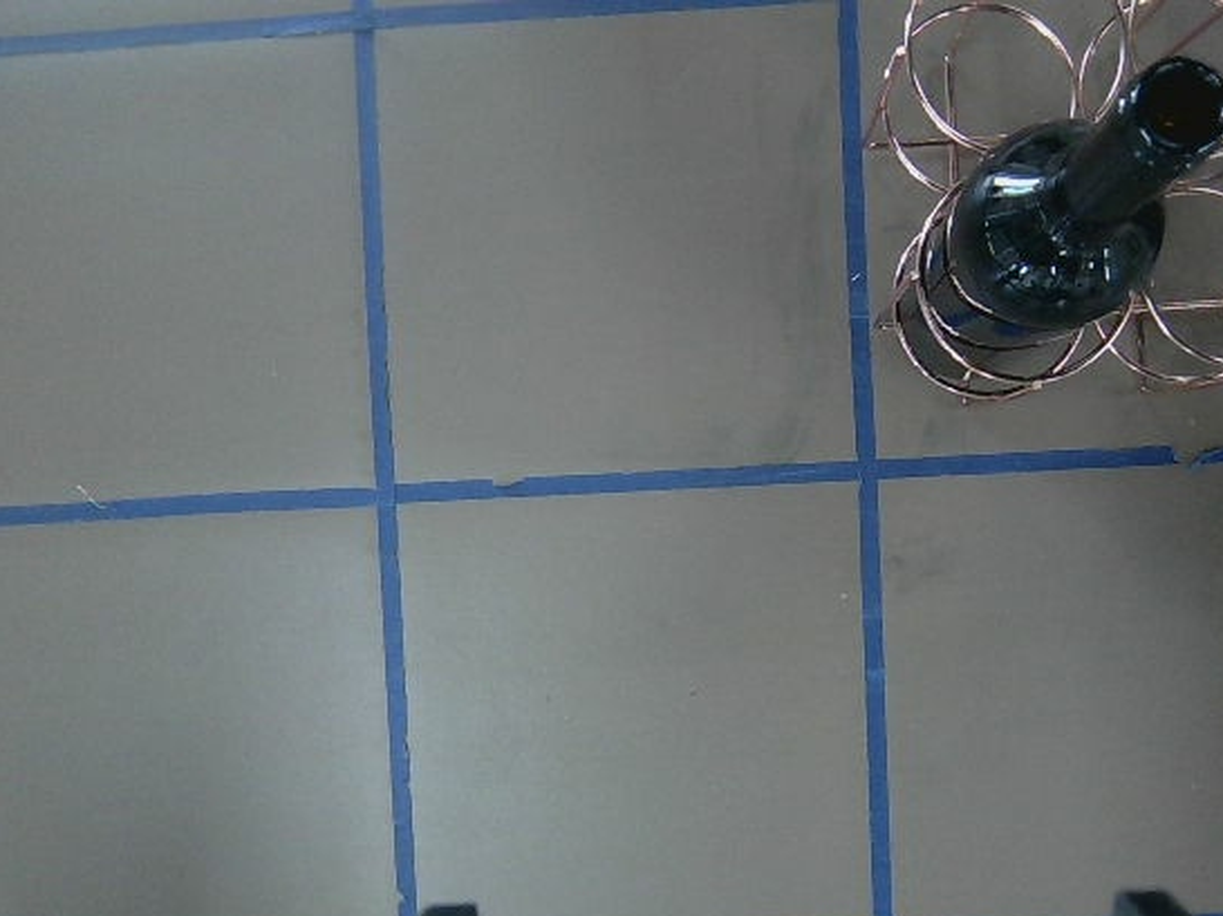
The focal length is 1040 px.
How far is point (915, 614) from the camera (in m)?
0.525
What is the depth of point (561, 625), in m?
0.529
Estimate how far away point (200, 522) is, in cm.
53.1
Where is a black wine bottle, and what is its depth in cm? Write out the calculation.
Location: (1058, 218)
Edges: (1044, 127), (1129, 295)
Size in the image = sqrt((1129 - 1044)^2 + (295 - 127)^2) = 188 px
Actual size: about 6.4 cm
Depth = focal length * actual size / size in the image = 1040 * 6.4 / 188 = 35.4 cm
